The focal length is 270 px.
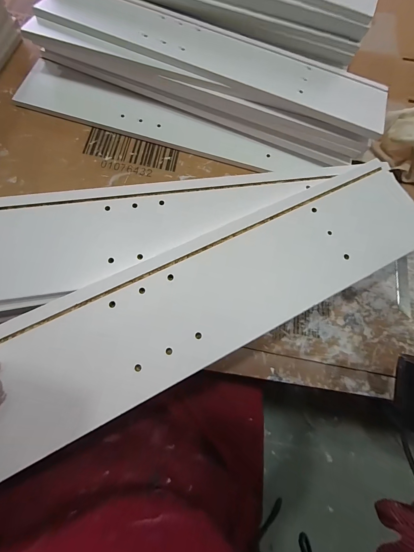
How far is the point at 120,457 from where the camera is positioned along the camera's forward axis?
31.2 centimetres

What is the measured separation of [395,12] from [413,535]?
0.87 m

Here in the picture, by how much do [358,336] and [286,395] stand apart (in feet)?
3.06

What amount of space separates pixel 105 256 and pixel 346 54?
1.632ft

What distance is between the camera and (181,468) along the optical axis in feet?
1.09

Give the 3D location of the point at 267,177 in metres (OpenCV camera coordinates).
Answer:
(0.079, -0.133, 0.353)

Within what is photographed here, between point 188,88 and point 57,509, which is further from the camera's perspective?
point 188,88

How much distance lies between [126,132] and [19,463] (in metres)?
0.44

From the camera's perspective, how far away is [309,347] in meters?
0.39

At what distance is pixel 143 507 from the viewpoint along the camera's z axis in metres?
0.24

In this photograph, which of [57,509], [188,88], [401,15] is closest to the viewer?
[57,509]

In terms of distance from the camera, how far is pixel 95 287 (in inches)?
10.68

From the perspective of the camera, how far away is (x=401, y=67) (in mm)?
530

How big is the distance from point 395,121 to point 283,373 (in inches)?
17.19

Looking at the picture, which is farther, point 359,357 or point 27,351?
point 359,357

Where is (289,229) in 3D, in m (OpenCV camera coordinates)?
(0.094, -0.057, 0.320)

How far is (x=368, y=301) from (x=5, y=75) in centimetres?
70.2

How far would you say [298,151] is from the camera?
1.346ft

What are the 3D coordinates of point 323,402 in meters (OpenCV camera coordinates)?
(0.444, 0.474, 1.182)

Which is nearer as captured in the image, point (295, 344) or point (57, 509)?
point (57, 509)

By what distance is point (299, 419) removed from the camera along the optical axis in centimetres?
121.5

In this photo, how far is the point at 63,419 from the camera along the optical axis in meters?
0.24

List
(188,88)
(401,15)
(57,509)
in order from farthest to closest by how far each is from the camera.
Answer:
1. (401,15)
2. (188,88)
3. (57,509)
